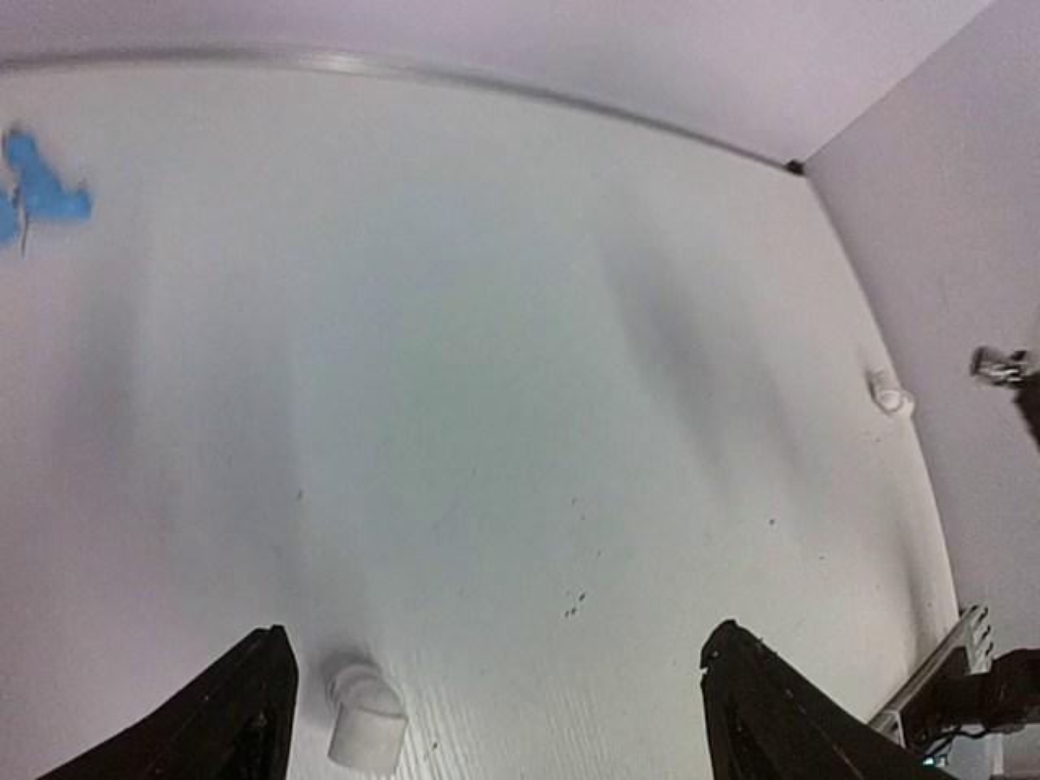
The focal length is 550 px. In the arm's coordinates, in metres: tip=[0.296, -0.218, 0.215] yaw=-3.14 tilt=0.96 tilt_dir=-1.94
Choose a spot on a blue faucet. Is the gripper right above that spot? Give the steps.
Blue faucet: at (44, 199)
Going straight down, the gripper lands at: (326, 623)
Gap right in the picture: about -0.234 m
Gap up in the picture: about 0.223 m
Picture right, in the arm's axes = (cos(yaw), sin(yaw)) = (cos(-3.14), sin(-3.14)) = (-1.000, -0.002)
Picture up, in the arm's axes = (-sin(yaw), cos(yaw)) = (0.002, -1.000)
Move = gap right * picture right + gap up * picture up = -0.234 * (-1.000, -0.002) + 0.223 * (0.002, -1.000) = (0.234, -0.223) m
Target = tip + move = (0.296, -0.218) + (0.234, -0.223) = (0.530, -0.441) m
Length of the move = sqrt(0.234^2 + (-0.223)^2) = 0.323 m
Lined up (within 0.02 m)? 0.323 >= 0.02, so no
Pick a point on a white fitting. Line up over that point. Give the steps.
White fitting: at (369, 727)
Going straight down, the gripper lands at: (326, 623)
Gap right in the picture: about 0.012 m
Gap up in the picture: about -0.047 m
Picture right, in the arm's axes = (cos(yaw), sin(yaw)) = (cos(-3.14), sin(-3.14)) = (-1.000, -0.002)
Picture up, in the arm's axes = (-sin(yaw), cos(yaw)) = (0.002, -1.000)
Move = gap right * picture right + gap up * picture up = 0.012 * (-1.000, -0.002) + (-0.047) * (0.002, -1.000) = (-0.012, 0.047) m
Target = tip + move = (0.296, -0.218) + (-0.012, 0.047) = (0.284, -0.171) m
Length of the move = sqrt((-0.012)^2 + 0.047^2) = 0.049 m
Already lined up (within 0.02 m)? 0.049 >= 0.02, so no
